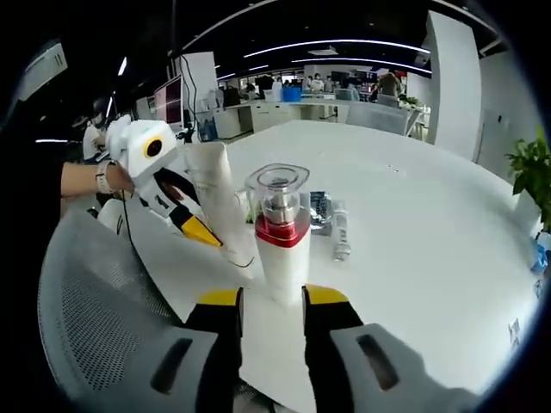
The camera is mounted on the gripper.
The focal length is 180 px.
the pump bottle @ (281, 231)-the point at (248, 248) closer to camera ... the pump bottle @ (281, 231)
the white tube @ (220, 206)-the point at (317, 115) closer to camera ... the white tube @ (220, 206)
the point at (388, 229)-the point at (393, 324) closer to camera ... the point at (393, 324)
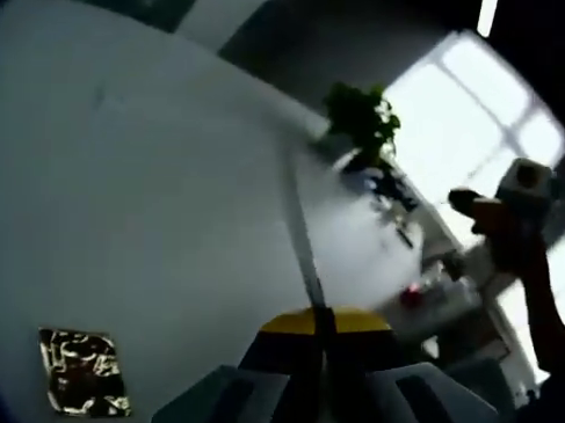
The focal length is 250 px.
the point at (297, 22)-the point at (458, 34) closer to camera ... the point at (458, 34)
the point at (396, 203)-the point at (410, 214) closer to camera ... the point at (396, 203)
the point at (443, 139)-the point at (157, 70) closer to camera ... the point at (157, 70)
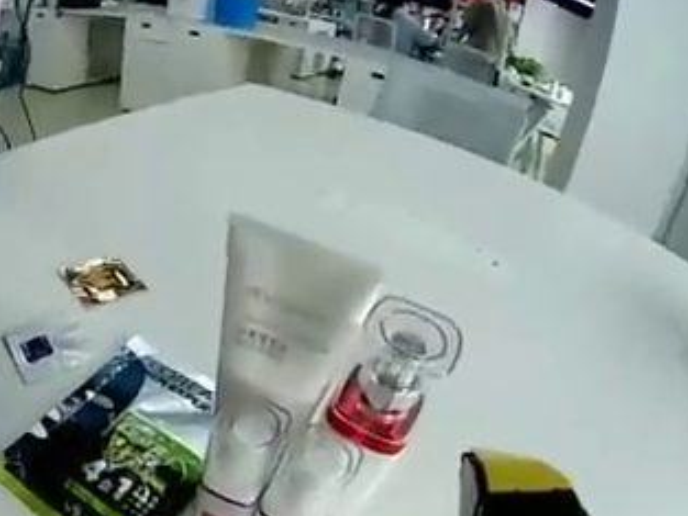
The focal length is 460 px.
the tall white tube @ (280, 356)-the point at (172, 146) closer to camera ... the tall white tube @ (280, 356)
the white table @ (539, 389)-the perfume bottle @ (372, 396) closer to camera ... the perfume bottle
the point at (328, 47)-the point at (12, 174) closer to camera ... the point at (12, 174)
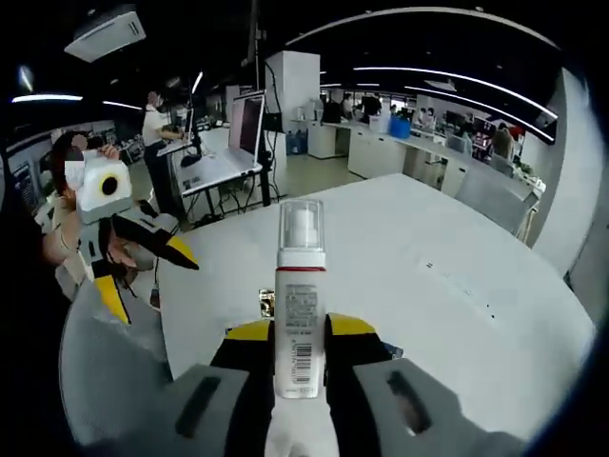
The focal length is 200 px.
the pump bottle @ (301, 305)-the point at (357, 215) closer to camera ... the pump bottle @ (301, 305)
the point at (297, 75)-the point at (457, 165) closer to camera ... the point at (457, 165)
the point at (423, 313)-the point at (166, 346) closer to camera ... the point at (166, 346)
